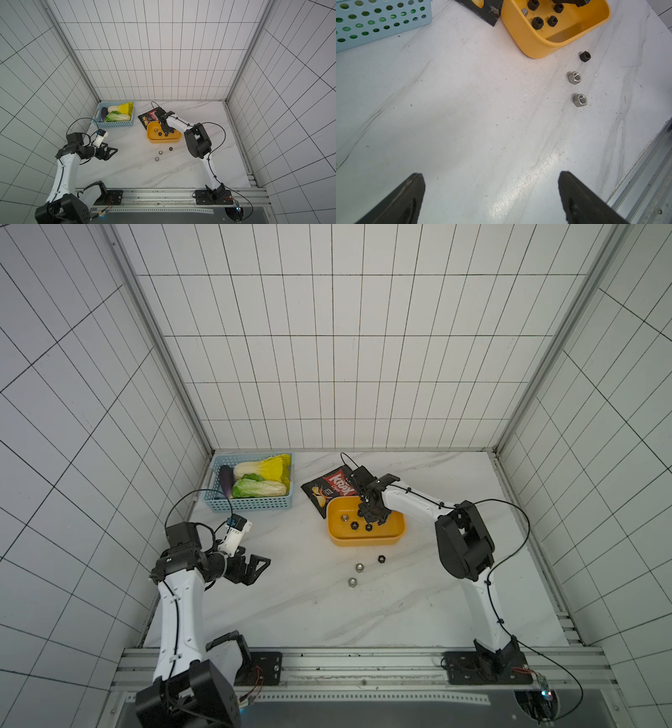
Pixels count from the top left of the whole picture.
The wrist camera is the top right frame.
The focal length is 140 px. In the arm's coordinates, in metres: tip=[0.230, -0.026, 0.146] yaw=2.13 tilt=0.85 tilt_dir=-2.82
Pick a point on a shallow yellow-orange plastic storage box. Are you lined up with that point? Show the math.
Shallow yellow-orange plastic storage box: pixel (525, 40)
Spot straight below the gripper: (462, 163)
Offset right in the picture ≈ 0.104 m
Offset up in the picture ≈ 0.199 m
Picture right, in the arm's axes = (cos(yaw), sin(yaw)) = (cos(2.13), sin(2.13)) = (-0.531, 0.848)
Picture up, in the arm's axes = (-sin(yaw), cos(yaw)) = (-0.848, -0.531)
Move = offset right × picture right + offset up × picture up = 0.104 × (-0.531, 0.848) + 0.199 × (-0.848, -0.531) = (-0.224, -0.017) m
New position = tip + move = (0.230, -0.026) + (-0.224, -0.017) = (0.006, -0.043) m
Distance to move = √((-0.224)² + (-0.017)²) = 0.225 m
Lined up (within 0.02 m)? 0.225 ≥ 0.02, so no
